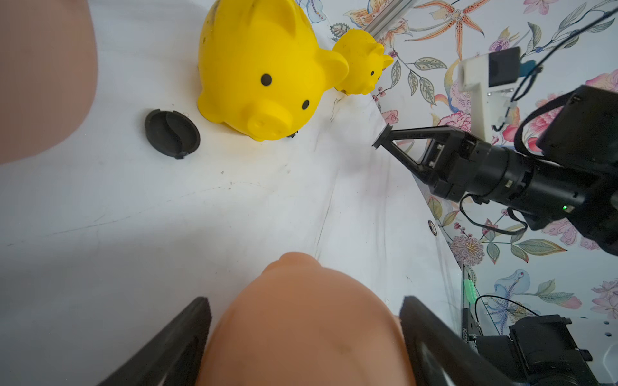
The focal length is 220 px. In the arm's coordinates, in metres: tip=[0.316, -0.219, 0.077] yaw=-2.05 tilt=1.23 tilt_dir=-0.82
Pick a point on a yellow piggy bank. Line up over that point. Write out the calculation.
Yellow piggy bank: pixel (267, 71)
Going straight down, the gripper lands at: (306, 310)
Error right in the image: about -0.042 m
Error up in the image: about 0.126 m
Image right, in the arm's axes = (cos(yaw), sin(yaw)) = (cos(-2.05), sin(-2.05)) = (-0.461, -0.887)
Image up, in the arm's axes = (-sin(yaw), cos(yaw)) = (0.887, -0.461)
Move = error right * image right + error up * image up = -0.042 * (-0.461, -0.887) + 0.126 * (0.887, -0.461) = (0.131, -0.021) m
Target = tip + move = (0.316, -0.219) + (0.131, -0.021) = (0.447, -0.240) m
Length of the move = sqrt(0.131^2 + (-0.021)^2) = 0.133 m
Already lined up (within 0.02 m)? 0.133 >= 0.02, so no
